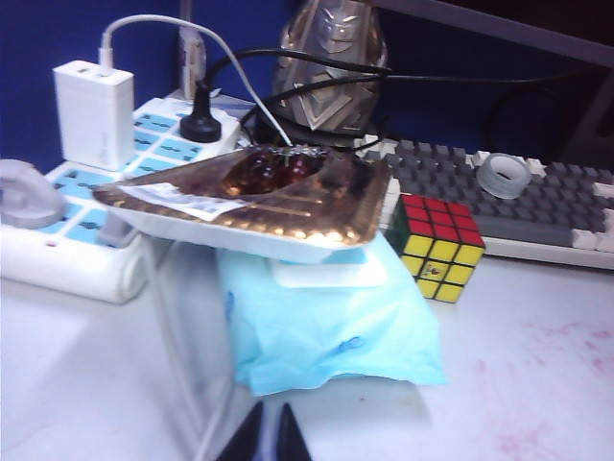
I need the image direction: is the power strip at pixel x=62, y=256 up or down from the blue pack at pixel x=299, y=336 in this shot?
Up
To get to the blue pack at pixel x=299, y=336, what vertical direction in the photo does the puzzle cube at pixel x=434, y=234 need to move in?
Down
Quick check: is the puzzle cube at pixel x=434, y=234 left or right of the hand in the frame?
Right
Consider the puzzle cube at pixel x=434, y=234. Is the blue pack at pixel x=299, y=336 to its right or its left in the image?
Left
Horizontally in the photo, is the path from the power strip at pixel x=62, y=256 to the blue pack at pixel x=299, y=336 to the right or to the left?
Right
